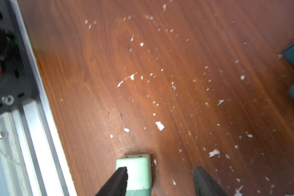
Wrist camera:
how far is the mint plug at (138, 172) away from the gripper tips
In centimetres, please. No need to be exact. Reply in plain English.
Straight-line range from the fingertips to the mint plug at (138, 172): 6 centimetres.

